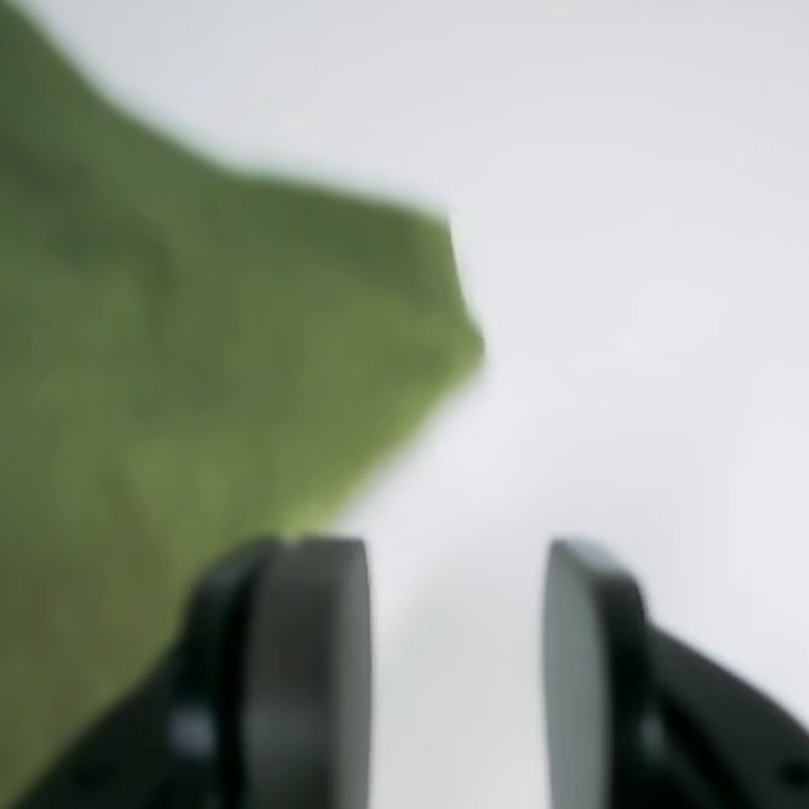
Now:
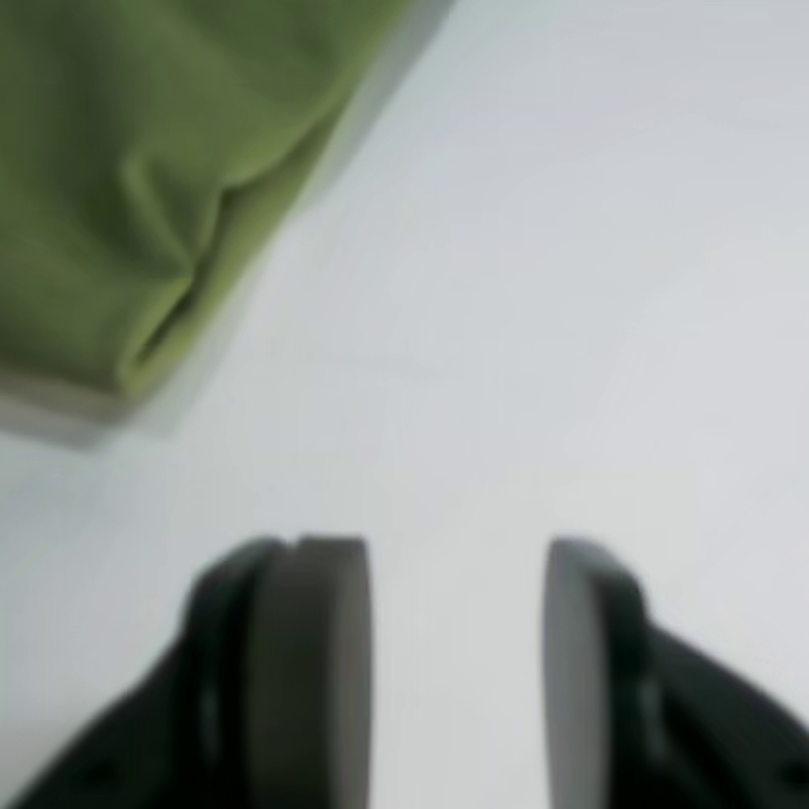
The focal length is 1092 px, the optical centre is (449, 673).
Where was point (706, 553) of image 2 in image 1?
out of view
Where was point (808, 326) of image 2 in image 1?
out of view
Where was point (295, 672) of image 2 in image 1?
on the gripper
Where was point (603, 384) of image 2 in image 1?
out of view
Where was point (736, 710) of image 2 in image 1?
on the gripper
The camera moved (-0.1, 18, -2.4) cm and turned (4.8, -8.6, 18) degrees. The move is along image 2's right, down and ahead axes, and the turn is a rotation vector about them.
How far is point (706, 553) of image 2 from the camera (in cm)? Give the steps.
Same point in image 1: out of view, so can't triangulate
Depth by eye: about 18.2 cm
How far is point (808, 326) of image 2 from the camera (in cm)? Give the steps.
Same point in image 1: out of view, so can't triangulate
Depth by eye: about 19.8 cm
